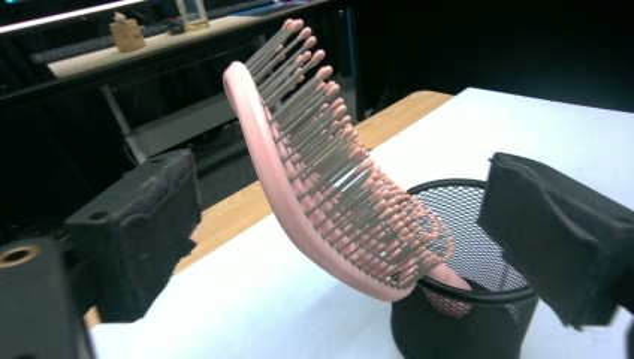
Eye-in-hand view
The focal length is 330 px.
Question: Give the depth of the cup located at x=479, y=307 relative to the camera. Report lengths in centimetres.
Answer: 14.8

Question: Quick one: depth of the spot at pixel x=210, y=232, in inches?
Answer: 14.7

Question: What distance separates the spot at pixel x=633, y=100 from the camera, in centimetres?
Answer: 80.2

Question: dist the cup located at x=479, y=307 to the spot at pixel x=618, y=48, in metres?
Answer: 0.989

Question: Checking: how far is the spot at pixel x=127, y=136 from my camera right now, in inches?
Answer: 54.3

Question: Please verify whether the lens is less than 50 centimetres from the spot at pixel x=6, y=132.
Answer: no

